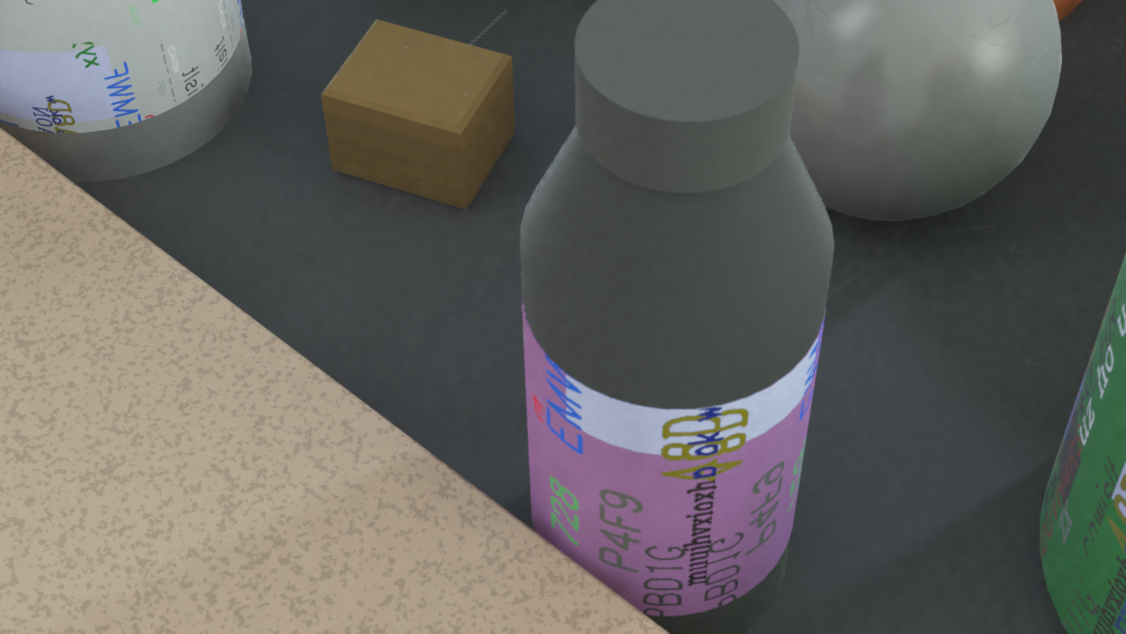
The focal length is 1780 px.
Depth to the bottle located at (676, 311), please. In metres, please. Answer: 0.247 m
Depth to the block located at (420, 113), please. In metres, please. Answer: 0.371 m
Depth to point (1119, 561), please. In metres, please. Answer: 0.286 m
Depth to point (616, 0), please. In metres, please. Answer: 0.243 m
